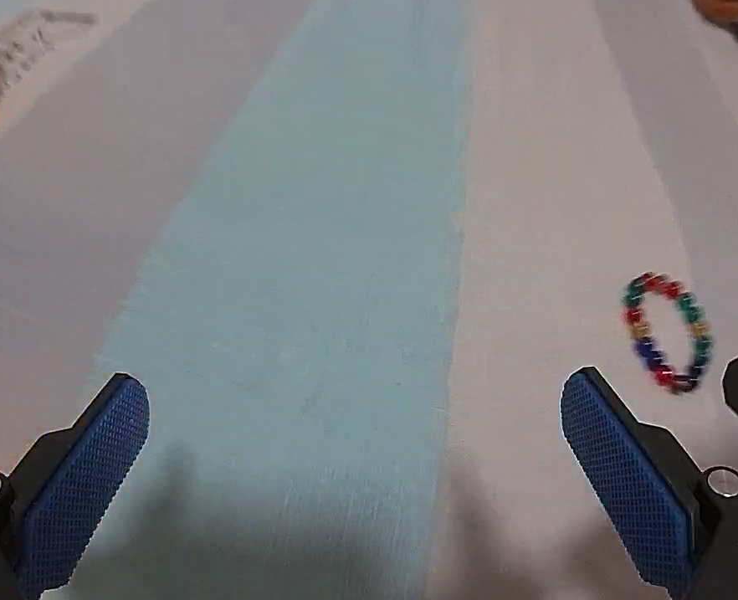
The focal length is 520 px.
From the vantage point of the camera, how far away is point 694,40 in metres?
0.494

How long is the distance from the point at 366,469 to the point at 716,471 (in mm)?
143

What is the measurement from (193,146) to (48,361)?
15.1cm

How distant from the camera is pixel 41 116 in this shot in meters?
0.281

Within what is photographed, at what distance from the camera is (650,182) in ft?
1.054

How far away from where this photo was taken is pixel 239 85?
31.7cm

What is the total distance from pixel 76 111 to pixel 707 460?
0.426 metres

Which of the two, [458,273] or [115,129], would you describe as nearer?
[458,273]

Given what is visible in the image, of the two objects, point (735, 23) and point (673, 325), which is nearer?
point (673, 325)

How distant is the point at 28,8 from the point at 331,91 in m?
0.345

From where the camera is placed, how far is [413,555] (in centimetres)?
17.9

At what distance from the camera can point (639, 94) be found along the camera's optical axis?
0.391 meters

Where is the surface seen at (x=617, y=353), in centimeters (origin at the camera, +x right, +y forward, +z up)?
(12.6, 23.9, -3.0)

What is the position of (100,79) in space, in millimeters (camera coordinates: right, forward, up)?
(-194, 309, 154)

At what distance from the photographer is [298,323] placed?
0.226 metres

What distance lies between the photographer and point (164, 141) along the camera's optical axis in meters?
0.279

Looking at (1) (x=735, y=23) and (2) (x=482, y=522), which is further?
(1) (x=735, y=23)

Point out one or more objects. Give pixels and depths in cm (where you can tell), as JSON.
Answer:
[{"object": "bracelet", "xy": [668, 332]}, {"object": "bed", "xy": [325, 159], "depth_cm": 28.7}]
